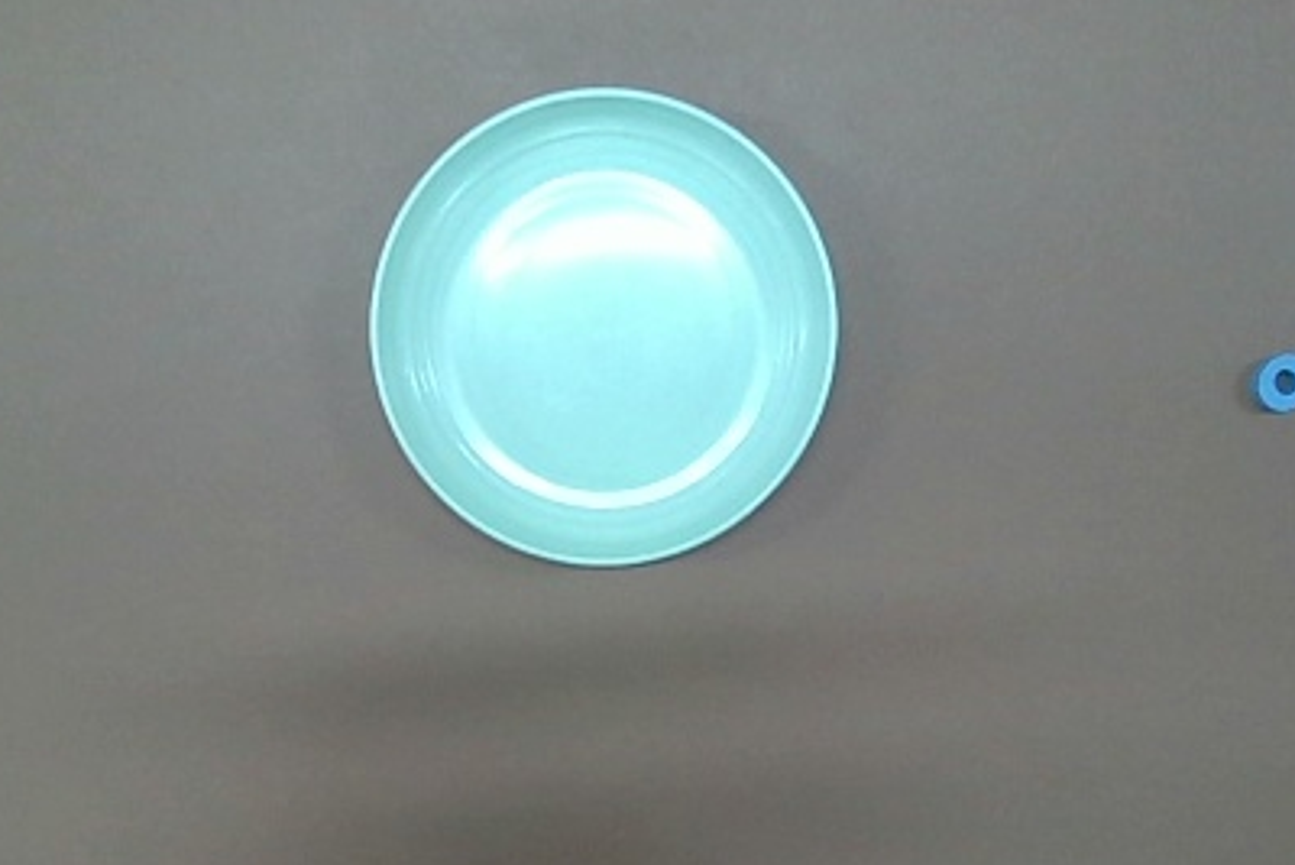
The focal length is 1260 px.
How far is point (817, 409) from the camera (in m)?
0.537
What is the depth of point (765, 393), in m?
0.552
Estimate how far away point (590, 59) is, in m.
0.536
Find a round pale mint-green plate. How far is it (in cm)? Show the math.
Position in the image: (607, 309)
Edges: (437, 493), (769, 161)
Size in the image = sqrt((769 - 437)^2 + (493 - 161)^2) = 470 px
Actual size: about 19.8 cm
Depth = focal length * actual size / size in the image = 1260 * 19.8 / 470 = 53.1 cm
